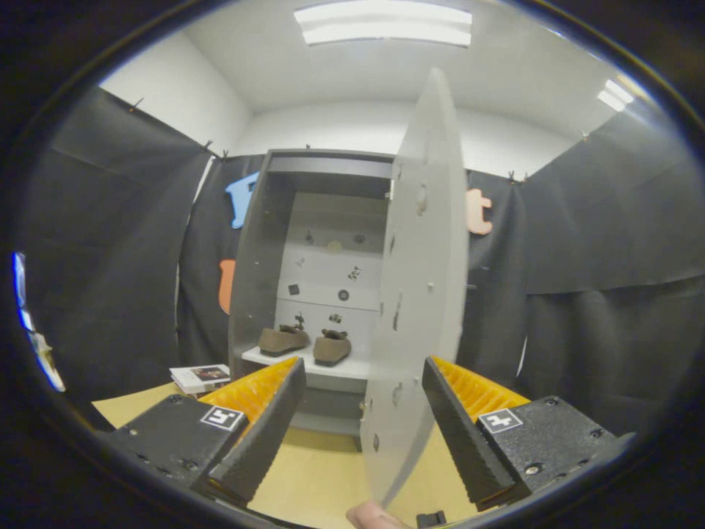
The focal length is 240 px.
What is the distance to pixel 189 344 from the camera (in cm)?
96.9

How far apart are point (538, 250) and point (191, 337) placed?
184.0 centimetres

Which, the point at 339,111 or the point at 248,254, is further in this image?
the point at 339,111

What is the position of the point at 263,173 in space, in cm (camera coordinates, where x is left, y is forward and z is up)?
(25.4, 60.5, 29.5)

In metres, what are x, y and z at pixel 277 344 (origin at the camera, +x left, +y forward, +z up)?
(0.195, 0.563, -0.231)

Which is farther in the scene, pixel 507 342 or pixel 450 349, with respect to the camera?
pixel 507 342

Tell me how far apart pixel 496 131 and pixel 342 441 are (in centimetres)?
258.7

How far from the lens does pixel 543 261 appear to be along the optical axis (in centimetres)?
90.4

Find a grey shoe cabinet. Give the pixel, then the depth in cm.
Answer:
(268,242), 70.4 cm

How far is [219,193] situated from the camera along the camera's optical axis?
46.40 inches

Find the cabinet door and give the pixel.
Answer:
(421, 279)

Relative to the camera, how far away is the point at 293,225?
856mm

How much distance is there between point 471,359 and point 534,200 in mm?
1033

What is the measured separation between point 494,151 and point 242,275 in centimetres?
200.1

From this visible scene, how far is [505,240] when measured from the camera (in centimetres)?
108.2

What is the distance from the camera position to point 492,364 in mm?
971

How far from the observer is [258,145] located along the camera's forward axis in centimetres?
177.7

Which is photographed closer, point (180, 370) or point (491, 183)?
point (180, 370)

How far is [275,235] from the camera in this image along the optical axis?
745 mm
